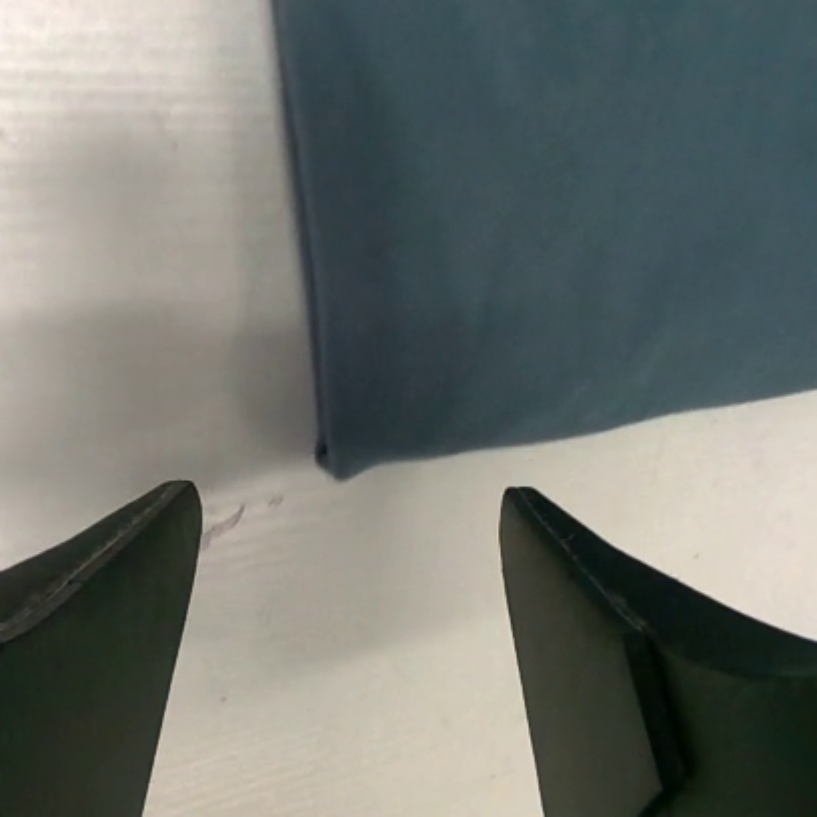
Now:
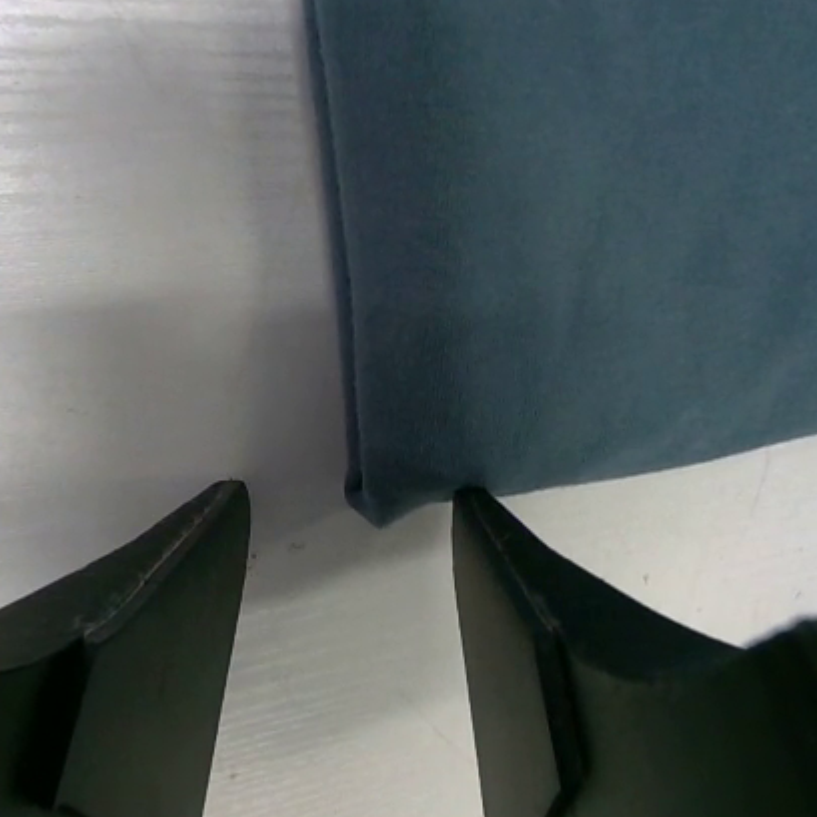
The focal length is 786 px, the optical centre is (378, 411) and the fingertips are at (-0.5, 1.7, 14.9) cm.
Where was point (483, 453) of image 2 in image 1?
[419, 422]
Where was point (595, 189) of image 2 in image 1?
[503, 217]
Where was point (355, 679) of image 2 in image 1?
[327, 617]
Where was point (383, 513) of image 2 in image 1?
[344, 472]
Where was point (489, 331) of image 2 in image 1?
[420, 325]
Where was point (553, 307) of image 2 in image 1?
[469, 307]
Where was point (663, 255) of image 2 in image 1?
[559, 268]
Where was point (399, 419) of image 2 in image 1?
[355, 396]
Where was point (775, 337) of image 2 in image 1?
[647, 330]
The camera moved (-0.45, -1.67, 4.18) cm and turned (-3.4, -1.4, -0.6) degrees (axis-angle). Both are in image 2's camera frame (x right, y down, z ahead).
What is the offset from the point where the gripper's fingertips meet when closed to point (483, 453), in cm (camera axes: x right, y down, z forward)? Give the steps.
Same point in image 1: (419, 422)
Lens distortion: small
Without the rotation = (419, 422) rotated by (3.4, 1.4, 0.6) degrees = (438, 376)
Disparity in y = 376 - 453 = -77 px
Pixels from centre = 376 - 411 = -35 px
Depth = (focal length * move down - pixels from centre * move ahead) / disparity = (786 * (-1.67) - (-35) * 4.18) / (-77) = (-1312.62 - (-146.3)) / (-77) = -1166.32 / (-77) = 15.1 cm
Right of the camera = (x - centre x) * depth / focal length = (483 - 378) * 15.1 / 786 = 2.0 cm
Down from the camera = (y - centre y) * depth / focal length = (453 - 411) * 15.1 / 786 = 0.8 cm
From the fingertips = (right, down, depth) - fingertips = (2.0, 0.8, 15.1) - (-0.5, 1.7, 14.9) = (2.5, -0.9, 0.2) cm
Between the fingers? maybe
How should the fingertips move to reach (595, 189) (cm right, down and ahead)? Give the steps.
Same point in image 1: (503, 217)
Lens distortion: small
Without the rotation = (503, 217) rotated by (3.4, 1.4, 0.6) degrees = (527, 167)
Disparity in x = 527 - 595 = -68 px
Pixels from centre = 527 - 378 = 149 px
Depth = (focal length * move right - pixels from centre * move ahead) / disparity = (786 * (-0.45) - 149 * 4.18) / (-68) = (-353.7 - 622.82) / (-68) = -976.52 / (-68) = 14.4 cm
Right of the camera = (x - centre x) * depth / focal length = (595 - 378) * 14.4 / 786 = 4.0 cm
Down from the camera = (y - centre y) * depth / focal length = (189 - 411) * 14.4 / 786 = -4.1 cm
From the fingertips = (right, down, depth) - fingertips = (4.0, -4.1, 14.4) - (-0.5, 1.7, 14.9) = (4.5, -5.8, -0.5) cm
Between the fingers? no
